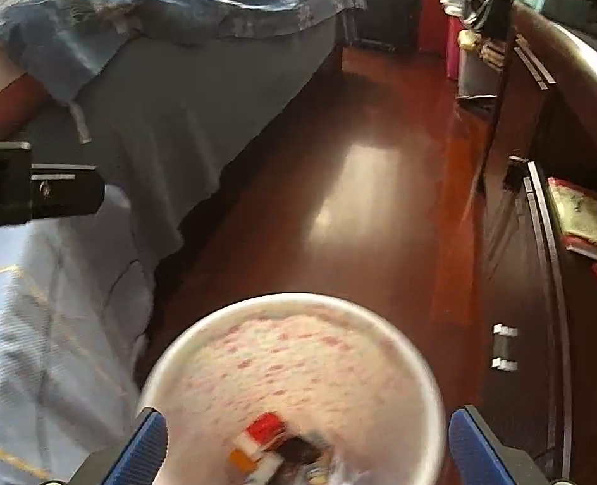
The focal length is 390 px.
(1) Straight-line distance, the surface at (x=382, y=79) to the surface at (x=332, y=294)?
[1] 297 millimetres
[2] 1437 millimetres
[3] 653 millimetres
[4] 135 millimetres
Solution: 2
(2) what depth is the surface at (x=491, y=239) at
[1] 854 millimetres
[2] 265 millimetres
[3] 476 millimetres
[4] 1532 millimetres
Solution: 1
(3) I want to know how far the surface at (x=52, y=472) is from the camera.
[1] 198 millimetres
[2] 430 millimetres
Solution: 1
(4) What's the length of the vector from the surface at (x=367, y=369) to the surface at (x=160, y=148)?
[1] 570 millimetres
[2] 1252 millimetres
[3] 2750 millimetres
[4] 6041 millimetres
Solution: 1
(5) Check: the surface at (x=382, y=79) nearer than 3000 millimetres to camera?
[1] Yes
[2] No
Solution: 1
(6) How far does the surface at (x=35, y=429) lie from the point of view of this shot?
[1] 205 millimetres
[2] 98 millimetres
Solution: 1
